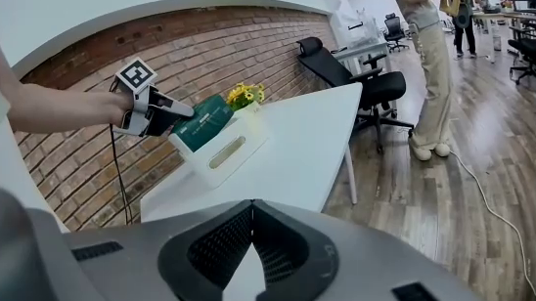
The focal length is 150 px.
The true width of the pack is 0.067 metres.
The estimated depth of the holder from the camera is 0.356 metres.
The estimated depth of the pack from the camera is 0.332 metres.
